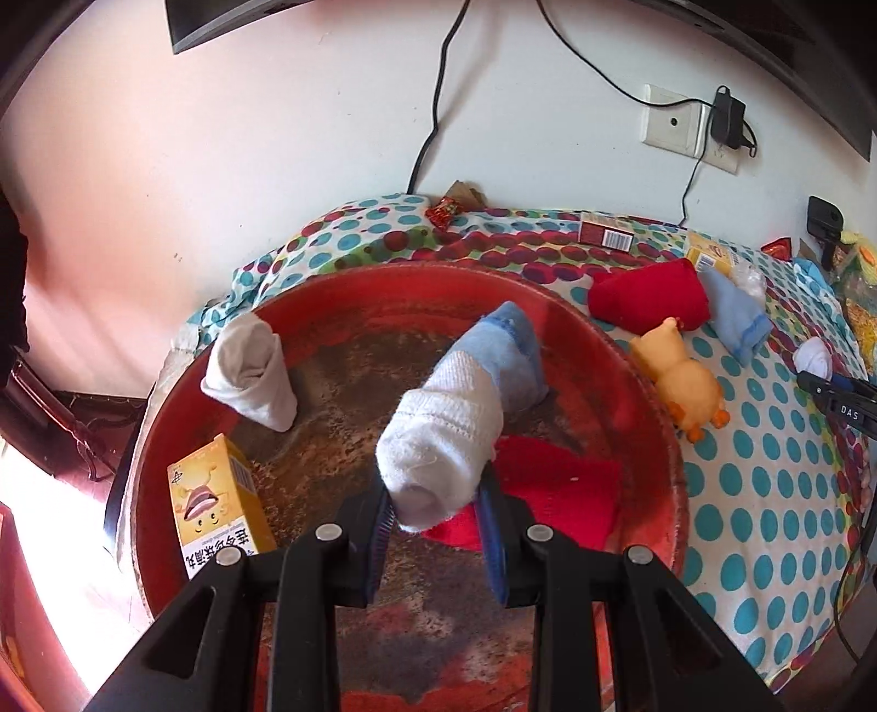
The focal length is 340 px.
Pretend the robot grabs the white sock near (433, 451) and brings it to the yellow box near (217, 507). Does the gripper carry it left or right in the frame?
left

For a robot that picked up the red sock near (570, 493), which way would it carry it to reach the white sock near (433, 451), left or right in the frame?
left

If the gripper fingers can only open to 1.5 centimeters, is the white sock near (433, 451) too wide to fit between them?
yes

